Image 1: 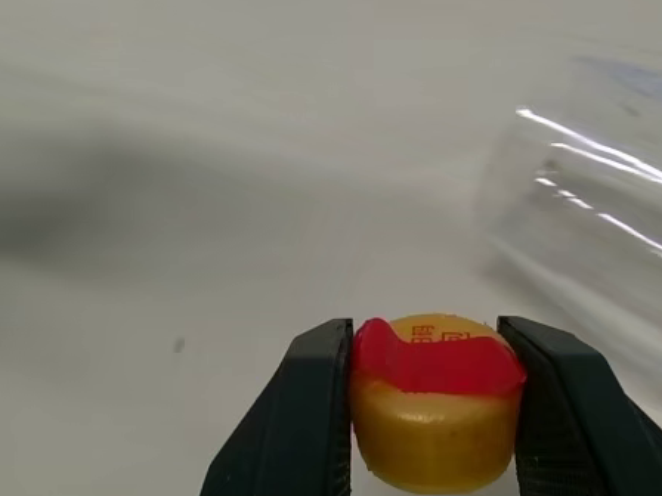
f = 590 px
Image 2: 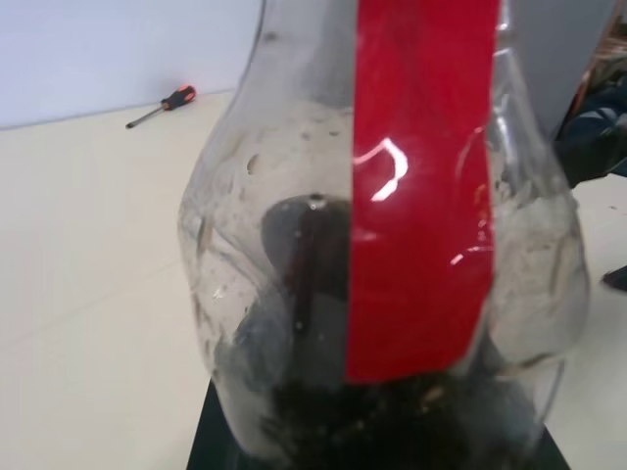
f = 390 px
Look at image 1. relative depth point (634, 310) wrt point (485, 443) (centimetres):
9.9
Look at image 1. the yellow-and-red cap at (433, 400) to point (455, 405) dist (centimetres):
0.3
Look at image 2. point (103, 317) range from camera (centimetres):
24.8
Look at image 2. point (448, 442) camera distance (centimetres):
6.1
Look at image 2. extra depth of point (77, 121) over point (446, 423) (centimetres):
47.3
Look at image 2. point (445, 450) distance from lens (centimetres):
6.1
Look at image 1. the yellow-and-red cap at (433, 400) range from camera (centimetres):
7.5
